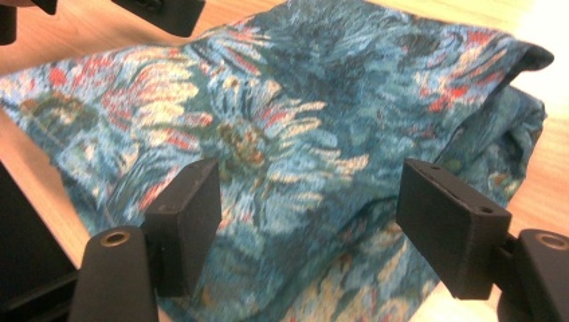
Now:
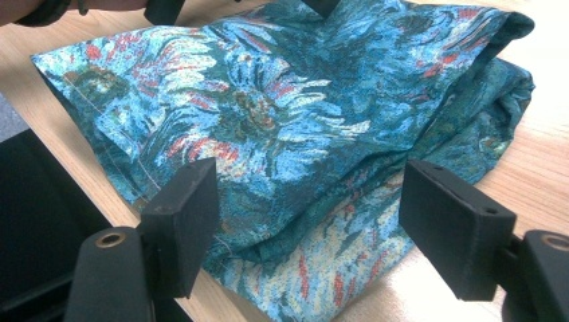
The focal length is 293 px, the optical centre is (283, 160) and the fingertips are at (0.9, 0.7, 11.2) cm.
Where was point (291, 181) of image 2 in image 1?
[282, 234]
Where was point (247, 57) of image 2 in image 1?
[234, 81]
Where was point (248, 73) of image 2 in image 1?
[235, 100]
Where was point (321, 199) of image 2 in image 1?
[315, 257]
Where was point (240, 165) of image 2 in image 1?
[225, 213]
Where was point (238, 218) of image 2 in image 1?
[221, 284]
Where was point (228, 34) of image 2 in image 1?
[213, 54]
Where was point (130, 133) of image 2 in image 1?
[98, 171]
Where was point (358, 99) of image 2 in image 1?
[356, 129]
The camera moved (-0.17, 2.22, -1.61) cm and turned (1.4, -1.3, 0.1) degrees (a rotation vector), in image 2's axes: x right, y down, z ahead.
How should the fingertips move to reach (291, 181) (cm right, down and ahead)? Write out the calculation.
Same point in image 1: (282, 234)
Lens distortion: small
Without the rotation = (282, 234) rotated by (-1.4, 1.3, -0.1) degrees = (289, 242)
Disparity in y = 242 - 181 = 61 px
Pixels from centre = 242 - 160 = 82 px
Depth = (focal length × move down - pixels from centre × move ahead) / disparity = (293 × 2.22 - 82 × (-1.61)) / 61 = (650.46 - (-132.02)) / 61 = 782.48 / 61 = 12.8 cm
Right of the camera = (x - centre x) × depth / focal length = (291 - 283) × 12.8 / 293 = 0.3 cm
Down from the camera = (y - centre y) × depth / focal length = (181 - 160) × 12.8 / 293 = 0.9 cm
Offset = (right, down, depth) - fingertips = (0.3, 0.9, 12.8) - (0.9, 0.7, 11.2) = (-0.6, 0.2, 1.6) cm
Would closing now pinch that exact spot? maybe
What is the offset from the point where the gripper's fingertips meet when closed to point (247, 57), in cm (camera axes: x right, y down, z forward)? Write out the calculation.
Same point in image 1: (234, 81)
Lens distortion: small
Without the rotation = (234, 81) rotated by (-1.4, 1.3, -0.1) degrees = (241, 89)
Disparity in y = 89 - 57 = 32 px
Pixels from centre = 89 - 160 = -71 px
Depth = (focal length × move down - pixels from centre × move ahead) / disparity = (293 × 2.22 - (-71) × (-1.61)) / 32 = (650.46 - 114.31) / 32 = 536.15 / 32 = 16.8 cm
Right of the camera = (x - centre x) × depth / focal length = (247 - 283) × 16.8 / 293 = -2.1 cm
Down from the camera = (y - centre y) × depth / focal length = (57 - 160) × 16.8 / 293 = -5.9 cm
Offset = (right, down, depth) - fingertips = (-2.1, -5.9, 16.8) - (0.9, 0.7, 11.2) = (-3.0, -6.6, 5.6) cm
Would closing now pinch that exact spot? no
